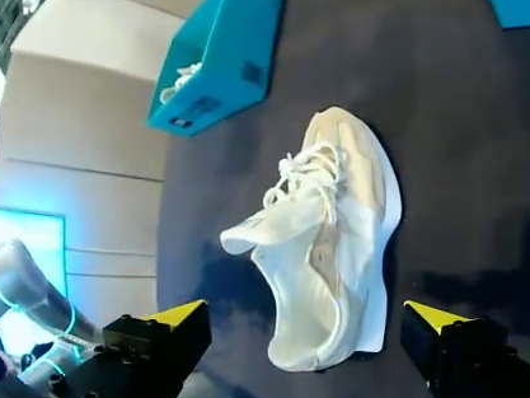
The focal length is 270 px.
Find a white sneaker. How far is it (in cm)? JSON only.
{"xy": [320, 232], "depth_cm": 21.9}
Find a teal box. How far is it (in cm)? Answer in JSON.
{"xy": [228, 36], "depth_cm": 39.3}
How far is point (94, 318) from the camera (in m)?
1.439
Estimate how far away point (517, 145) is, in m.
0.193
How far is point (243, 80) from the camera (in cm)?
42.8
